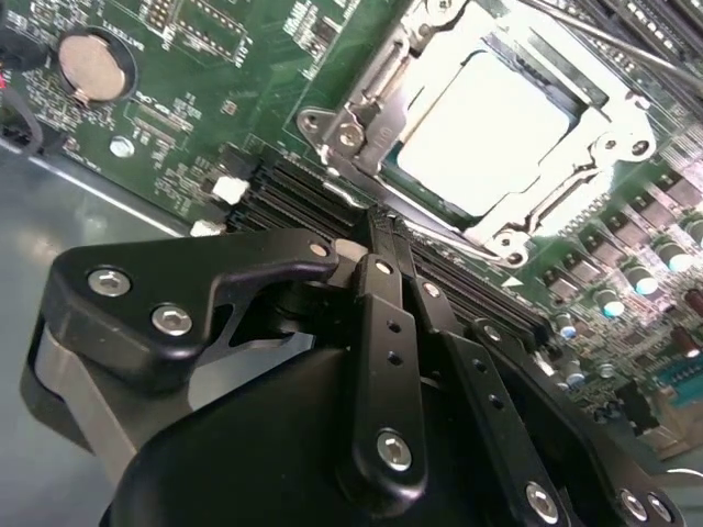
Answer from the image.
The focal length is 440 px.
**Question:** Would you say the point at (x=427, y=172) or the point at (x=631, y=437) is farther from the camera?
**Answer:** point at (x=631, y=437)

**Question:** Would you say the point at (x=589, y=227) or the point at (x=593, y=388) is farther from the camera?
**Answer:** point at (x=593, y=388)

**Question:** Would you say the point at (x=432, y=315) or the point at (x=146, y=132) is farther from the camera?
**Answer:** point at (x=146, y=132)

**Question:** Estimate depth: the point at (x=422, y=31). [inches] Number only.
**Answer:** 4.8

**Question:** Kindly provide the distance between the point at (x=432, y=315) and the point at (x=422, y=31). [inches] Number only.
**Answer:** 3.1

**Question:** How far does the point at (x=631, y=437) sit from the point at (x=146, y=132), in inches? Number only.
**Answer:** 9.9

